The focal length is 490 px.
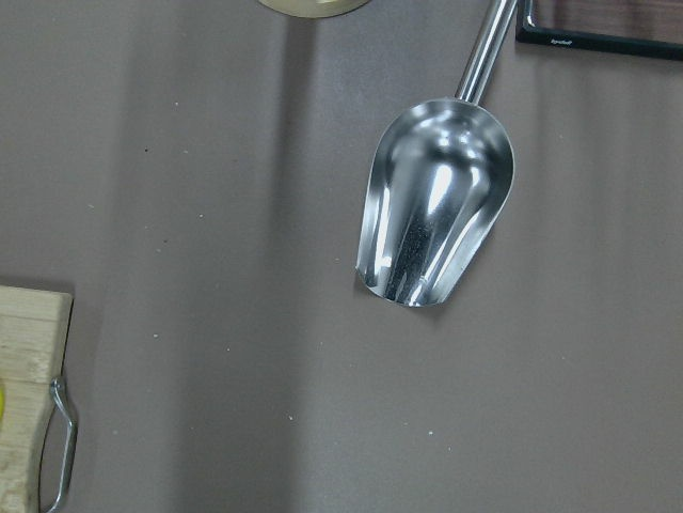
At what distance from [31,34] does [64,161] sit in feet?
0.36

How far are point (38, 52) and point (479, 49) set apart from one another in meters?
0.34

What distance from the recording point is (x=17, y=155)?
38.4 cm

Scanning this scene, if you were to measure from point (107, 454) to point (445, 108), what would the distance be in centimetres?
34.7

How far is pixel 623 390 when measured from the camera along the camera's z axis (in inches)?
14.34

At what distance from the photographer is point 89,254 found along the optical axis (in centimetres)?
37.6

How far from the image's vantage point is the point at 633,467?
35.8cm

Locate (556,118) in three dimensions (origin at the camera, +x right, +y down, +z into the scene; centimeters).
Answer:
(16.7, -10.7, 38.6)

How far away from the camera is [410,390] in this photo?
0.36 metres

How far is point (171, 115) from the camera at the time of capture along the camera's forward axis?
0.39 metres

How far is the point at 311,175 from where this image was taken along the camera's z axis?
38.2 centimetres

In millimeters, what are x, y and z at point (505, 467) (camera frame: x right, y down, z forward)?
(118, 154, 358)

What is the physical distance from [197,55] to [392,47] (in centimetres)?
15.5

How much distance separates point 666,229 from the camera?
37.7 centimetres

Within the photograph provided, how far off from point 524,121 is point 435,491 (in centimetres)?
28.7

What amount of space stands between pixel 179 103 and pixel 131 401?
23.0 cm

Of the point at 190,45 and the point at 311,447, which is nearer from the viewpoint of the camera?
the point at 311,447

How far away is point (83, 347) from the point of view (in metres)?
0.37

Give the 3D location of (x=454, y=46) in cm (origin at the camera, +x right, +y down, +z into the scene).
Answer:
(8.9, -16.6, 39.3)

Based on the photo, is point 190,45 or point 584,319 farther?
point 190,45
